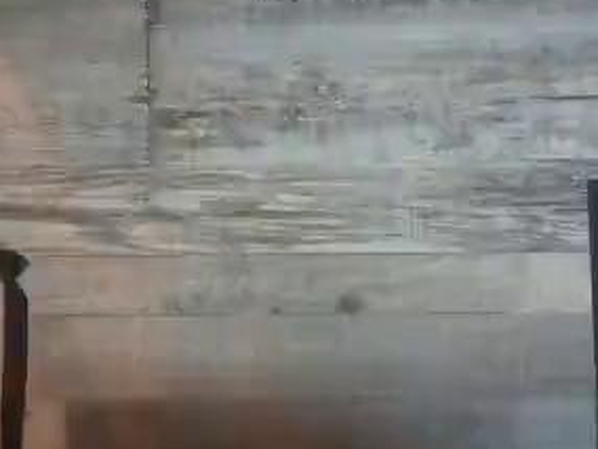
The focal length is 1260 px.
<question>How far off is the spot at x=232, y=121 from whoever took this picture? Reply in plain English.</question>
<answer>The distance from the camera to the spot at x=232, y=121 is 100.7cm.</answer>
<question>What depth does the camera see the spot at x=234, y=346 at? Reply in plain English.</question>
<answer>In this image, the depth of the spot at x=234, y=346 is roughly 98.8cm.</answer>
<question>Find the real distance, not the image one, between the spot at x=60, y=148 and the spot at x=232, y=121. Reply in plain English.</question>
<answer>Going straight from the spot at x=60, y=148 to the spot at x=232, y=121 covers 13.8cm.</answer>
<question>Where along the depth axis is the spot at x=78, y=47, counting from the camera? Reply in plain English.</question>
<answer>The camera's distance to the spot at x=78, y=47 comes out to 101.2cm.</answer>
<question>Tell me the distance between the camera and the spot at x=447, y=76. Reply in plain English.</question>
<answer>The camera sees the spot at x=447, y=76 at a depth of 101.4cm.</answer>
